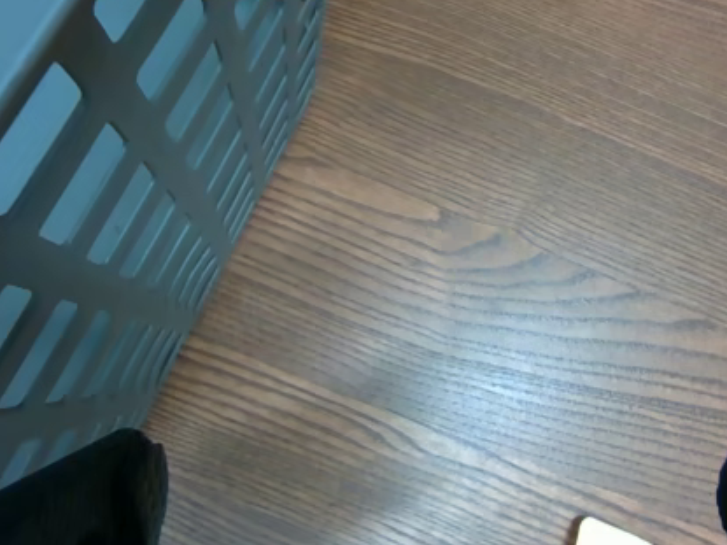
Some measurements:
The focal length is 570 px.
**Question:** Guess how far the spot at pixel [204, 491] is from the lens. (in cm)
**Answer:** Seen from the camera, the spot at pixel [204, 491] lies at a depth of 30.9 cm.

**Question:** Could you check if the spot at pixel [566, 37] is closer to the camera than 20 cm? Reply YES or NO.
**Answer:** NO

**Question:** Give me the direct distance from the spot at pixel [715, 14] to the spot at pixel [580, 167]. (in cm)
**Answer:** The estimated distance from the spot at pixel [580, 167] to the spot at pixel [715, 14] is 16.4 cm.

